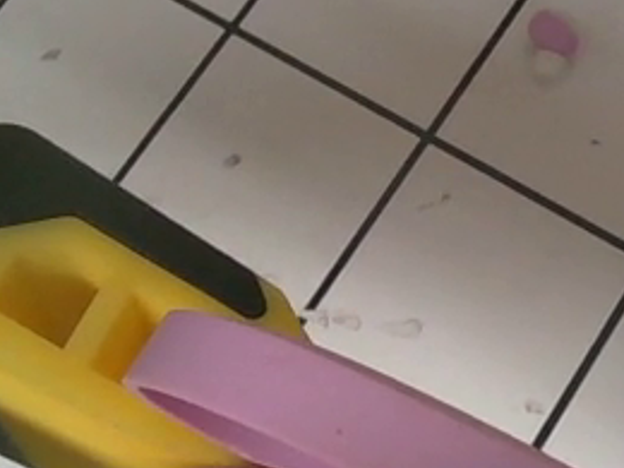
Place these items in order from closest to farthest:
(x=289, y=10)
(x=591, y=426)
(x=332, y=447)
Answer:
(x=332, y=447)
(x=591, y=426)
(x=289, y=10)

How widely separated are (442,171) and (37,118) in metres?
0.174

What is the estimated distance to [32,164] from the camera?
0.115 meters

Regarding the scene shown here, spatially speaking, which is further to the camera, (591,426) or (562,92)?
(562,92)

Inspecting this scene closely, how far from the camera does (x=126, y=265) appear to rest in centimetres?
11.4

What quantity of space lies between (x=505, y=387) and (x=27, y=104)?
23.5cm

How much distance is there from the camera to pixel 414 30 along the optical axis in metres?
0.395

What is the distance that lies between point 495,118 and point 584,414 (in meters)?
0.122

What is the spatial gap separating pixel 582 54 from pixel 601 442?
15.5cm

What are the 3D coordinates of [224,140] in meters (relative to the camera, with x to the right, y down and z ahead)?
(-0.034, -0.038, 0.396)

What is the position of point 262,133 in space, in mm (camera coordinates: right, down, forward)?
(-19, -41, 394)

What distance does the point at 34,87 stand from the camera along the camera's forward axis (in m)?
0.425

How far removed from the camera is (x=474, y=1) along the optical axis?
393 mm

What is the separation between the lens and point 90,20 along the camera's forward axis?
1.411ft

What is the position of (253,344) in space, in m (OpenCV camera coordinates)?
(-0.005, 0.010, 0.088)

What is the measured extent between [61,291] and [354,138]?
276 mm

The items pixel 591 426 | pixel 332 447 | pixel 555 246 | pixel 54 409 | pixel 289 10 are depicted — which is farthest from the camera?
pixel 289 10

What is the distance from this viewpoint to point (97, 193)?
117mm

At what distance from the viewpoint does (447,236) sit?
36.2 cm

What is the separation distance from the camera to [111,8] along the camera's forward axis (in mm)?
430

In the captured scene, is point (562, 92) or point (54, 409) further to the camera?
point (562, 92)

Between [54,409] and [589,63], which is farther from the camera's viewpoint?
[589,63]

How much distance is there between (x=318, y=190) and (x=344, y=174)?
0.49 inches
